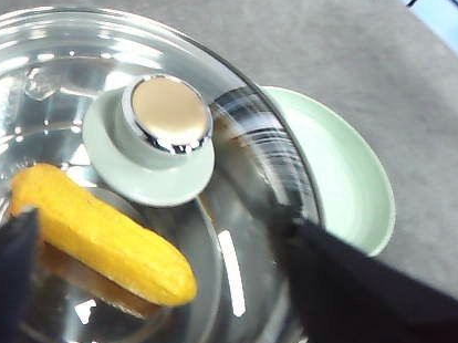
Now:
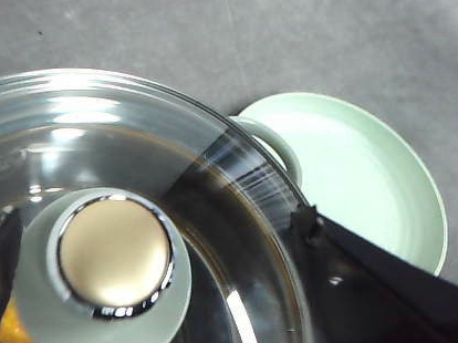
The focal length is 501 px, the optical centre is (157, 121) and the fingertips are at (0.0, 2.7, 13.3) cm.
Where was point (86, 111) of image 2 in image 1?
[124, 50]
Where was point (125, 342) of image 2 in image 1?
[160, 185]
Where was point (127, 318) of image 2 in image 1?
[170, 153]
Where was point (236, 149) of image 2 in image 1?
[248, 106]
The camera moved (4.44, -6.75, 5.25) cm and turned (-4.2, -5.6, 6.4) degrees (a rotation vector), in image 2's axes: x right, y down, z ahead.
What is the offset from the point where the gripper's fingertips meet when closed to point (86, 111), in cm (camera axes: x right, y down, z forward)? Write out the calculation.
Same point in image 1: (124, 50)
Lens distortion: small
Without the rotation = (124, 50) rotated by (4.2, 5.6, -6.4) degrees = (163, 14)
Shift in y = 14 - 111 = -97 px
Pixels from centre = 14 - 121 = -107 px
Depth = (focal length × move down - pixels from centre × move ahead) / shift = (501 × (-6.75) - (-107) × 5.25) / (-97) = (-3381.75 - (-561.75)) / (-97) = -2820 / (-97) = 29.1 cm
Right of the camera = (x - centre x) × depth / focal length = (86 - 157) × 29.1 / 501 = -4.1 cm
Down from the camera = (y - centre y) × depth / focal length = (111 - 121) × 29.1 / 501 = -0.6 cm
From the fingertips = (right, down, depth) - fingertips = (-4.1, -0.6, 29.1) - (0.0, 2.7, 13.3) = (-4.1, -3.3, 15.8) cm
Between the fingers? no
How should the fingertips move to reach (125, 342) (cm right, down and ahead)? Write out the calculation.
Same point in image 1: (160, 185)
Lens distortion: small
Without the rotation = (160, 185) rotated by (4.2, 5.6, -6.4) degrees = (214, 145)
Shift in y = 145 - 342 = -197 px
Pixels from centre = 145 - 121 = 24 px
Depth = (focal length × move down - pixels from centre × move ahead) / shift = (501 × (-6.75) - 24 × 5.25) / (-197) = (-3381.75 - 126) / (-197) = -3507.75 / (-197) = 17.8 cm
Right of the camera = (x - centre x) × depth / focal length = (125 - 157) × 17.8 / 501 = -1.1 cm
Down from the camera = (y - centre y) × depth / focal length = (342 - 121) × 17.8 / 501 = 7.9 cm
From the fingertips = (right, down, depth) - fingertips = (-1.1, 7.9, 17.8) - (0.0, 2.7, 13.3) = (-1.1, 5.2, 4.5) cm
Between the fingers? no
